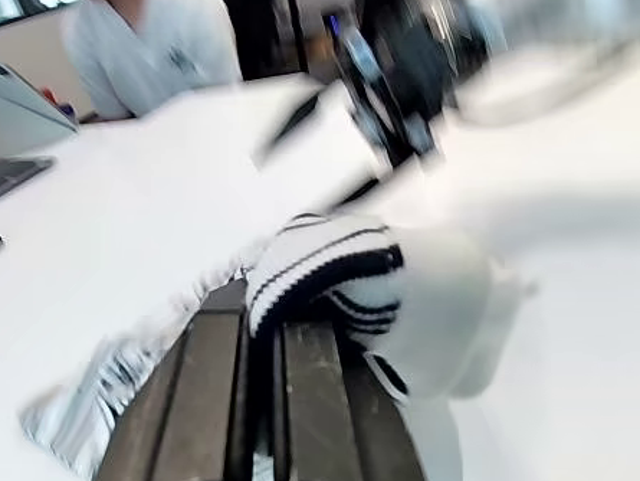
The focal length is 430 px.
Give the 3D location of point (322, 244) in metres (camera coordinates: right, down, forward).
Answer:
(0.000, 0.001, 0.074)

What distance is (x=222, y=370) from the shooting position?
0.061 metres

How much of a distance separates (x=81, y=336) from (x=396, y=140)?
0.893 ft

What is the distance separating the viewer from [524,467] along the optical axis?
194 mm

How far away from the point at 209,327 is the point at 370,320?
29 millimetres

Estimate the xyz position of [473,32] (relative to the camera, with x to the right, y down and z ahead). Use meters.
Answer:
(0.089, -0.121, 0.276)

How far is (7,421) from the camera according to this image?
257 mm

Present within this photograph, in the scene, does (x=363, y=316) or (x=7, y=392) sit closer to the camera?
(x=363, y=316)

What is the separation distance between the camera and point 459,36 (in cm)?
27.6

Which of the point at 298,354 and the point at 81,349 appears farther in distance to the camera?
the point at 81,349

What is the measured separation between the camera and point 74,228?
482 millimetres

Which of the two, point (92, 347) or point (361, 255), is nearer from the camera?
point (361, 255)

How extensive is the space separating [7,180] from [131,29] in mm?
456

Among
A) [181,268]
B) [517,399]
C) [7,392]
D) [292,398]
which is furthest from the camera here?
[181,268]

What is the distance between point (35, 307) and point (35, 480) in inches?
7.41

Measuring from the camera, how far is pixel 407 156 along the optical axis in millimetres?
298

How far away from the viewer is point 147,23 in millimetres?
922

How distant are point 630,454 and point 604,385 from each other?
36 mm

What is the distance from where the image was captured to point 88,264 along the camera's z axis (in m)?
0.409

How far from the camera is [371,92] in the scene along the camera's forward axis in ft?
0.936

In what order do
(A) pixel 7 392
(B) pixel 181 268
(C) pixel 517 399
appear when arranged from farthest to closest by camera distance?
(B) pixel 181 268
(A) pixel 7 392
(C) pixel 517 399

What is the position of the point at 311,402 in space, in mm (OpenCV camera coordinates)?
(-1, 22, 59)

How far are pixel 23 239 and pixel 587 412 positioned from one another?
548 mm
